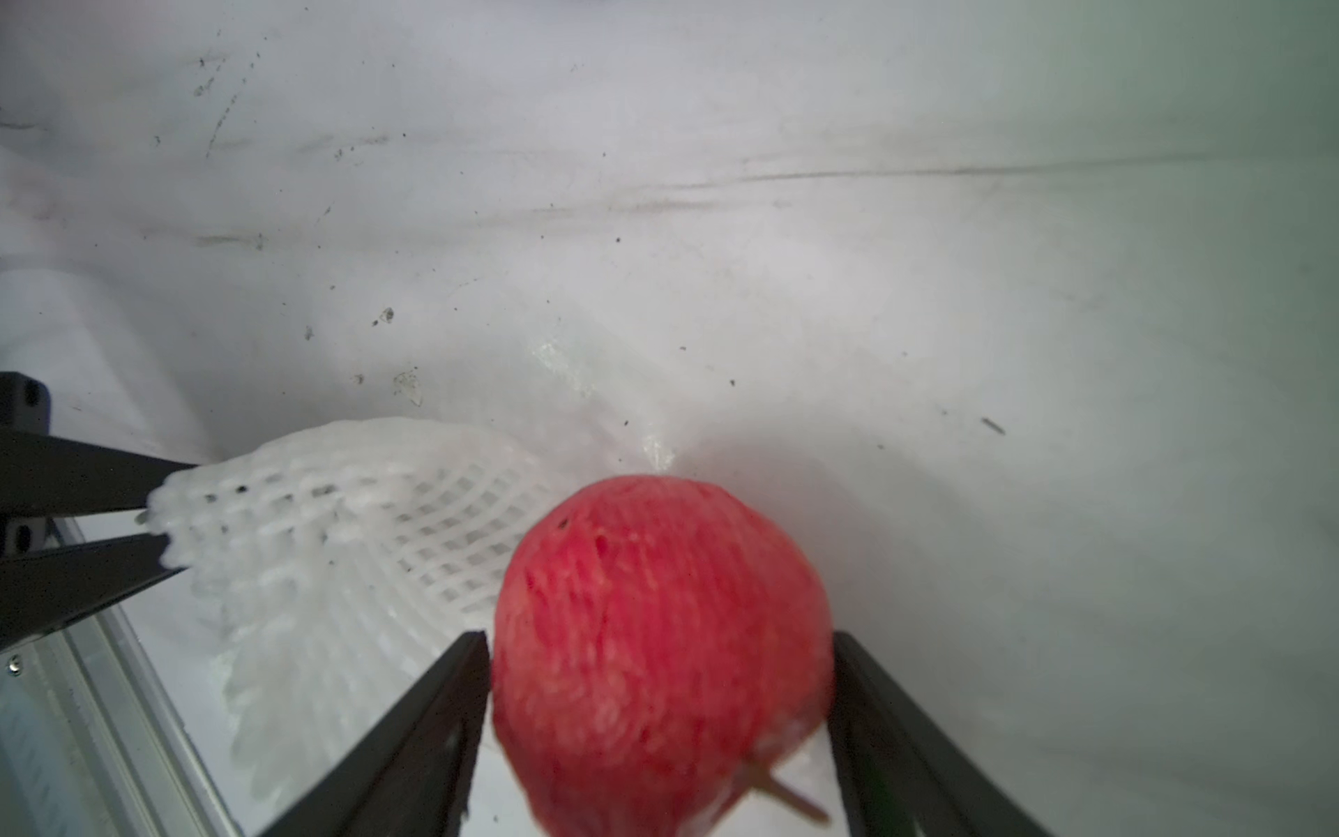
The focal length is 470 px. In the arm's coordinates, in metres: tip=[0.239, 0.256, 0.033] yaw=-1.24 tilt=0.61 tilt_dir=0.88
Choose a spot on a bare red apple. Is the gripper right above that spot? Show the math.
Bare red apple: at (651, 594)
Going straight down, the gripper lands at: (657, 669)
Error right in the image ≈ 0.007 m
Error up in the image ≈ 0.022 m
Image right, in the arm's axes = (cos(yaw), sin(yaw)) = (cos(-1.24), sin(-1.24)) = (0.325, -0.946)
Image up, in the arm's axes = (-sin(yaw), cos(yaw)) = (0.946, 0.325)
Move = error right × image right + error up × image up = 0.007 × (0.325, -0.946) + 0.022 × (0.946, 0.325) = (0.023, 0.001) m
Goal = tip + move = (0.239, 0.256) + (0.023, 0.001) = (0.262, 0.257) m
Length of the move = √(0.023² + 0.001²) = 0.023 m
Lined up (within 0.02 m)? 0.023 ≥ 0.02, so no
